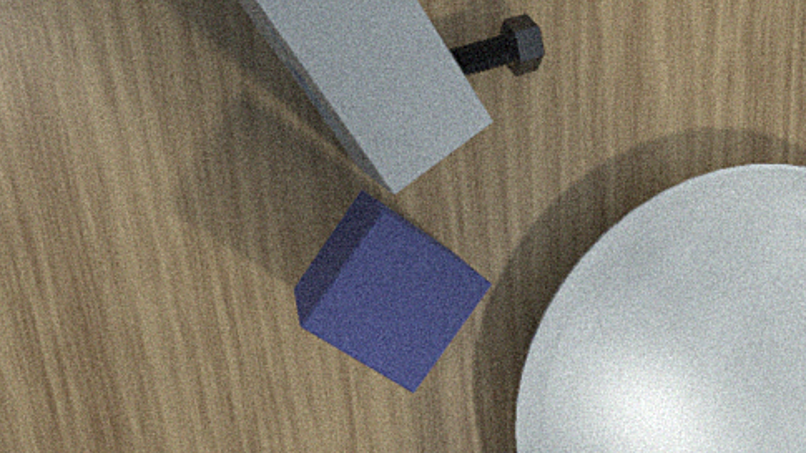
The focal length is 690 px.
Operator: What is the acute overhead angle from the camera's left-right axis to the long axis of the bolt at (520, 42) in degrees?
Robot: 15°.
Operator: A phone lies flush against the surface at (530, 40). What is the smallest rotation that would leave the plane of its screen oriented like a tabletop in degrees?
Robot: 1°.
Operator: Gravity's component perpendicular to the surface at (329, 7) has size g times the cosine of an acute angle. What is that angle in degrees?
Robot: 0°.
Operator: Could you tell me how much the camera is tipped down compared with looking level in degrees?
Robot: 74°.
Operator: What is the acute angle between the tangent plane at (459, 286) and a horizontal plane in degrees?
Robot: 0°.
